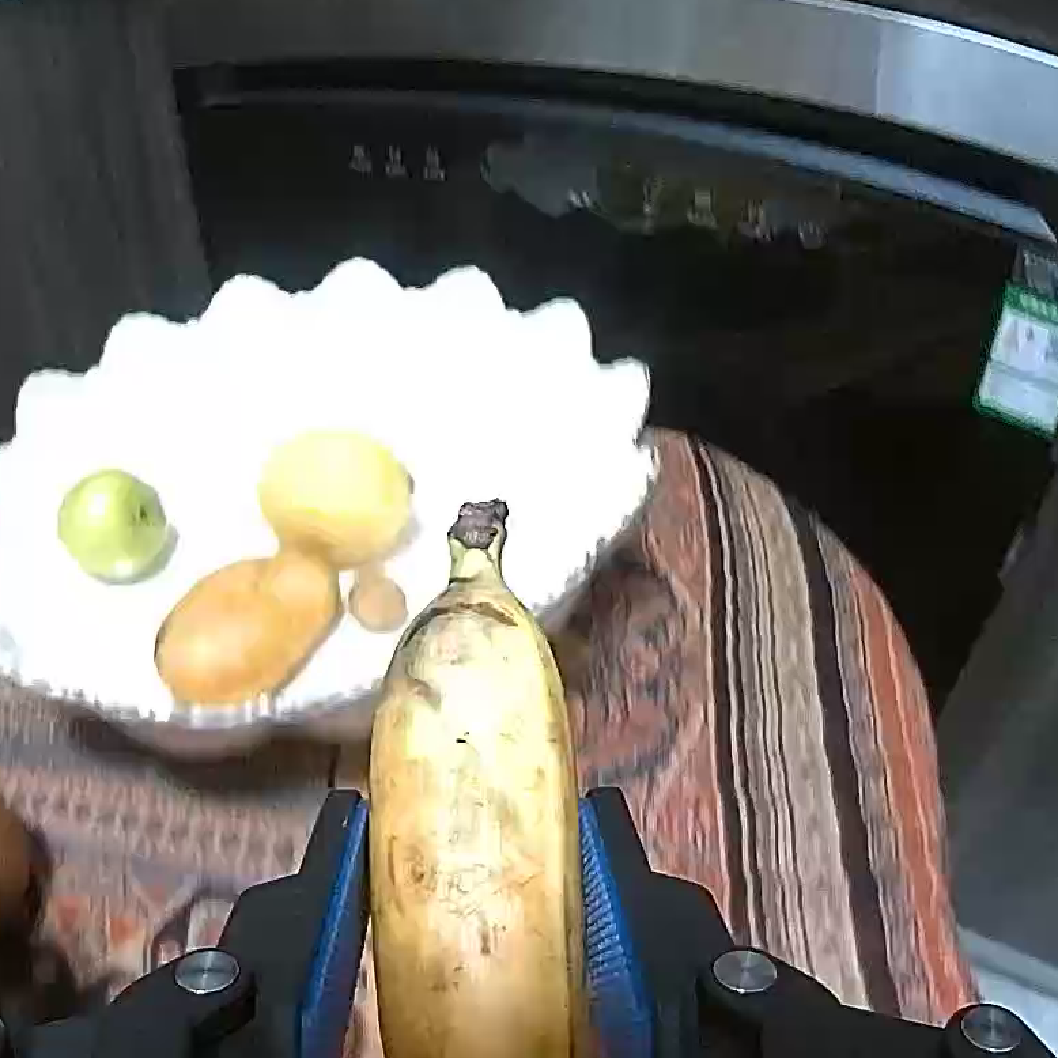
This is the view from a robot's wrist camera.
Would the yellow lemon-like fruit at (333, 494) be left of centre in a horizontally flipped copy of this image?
no
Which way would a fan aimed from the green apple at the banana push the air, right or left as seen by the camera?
right
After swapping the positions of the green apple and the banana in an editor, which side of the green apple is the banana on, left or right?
left
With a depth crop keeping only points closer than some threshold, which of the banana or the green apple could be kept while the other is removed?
the banana
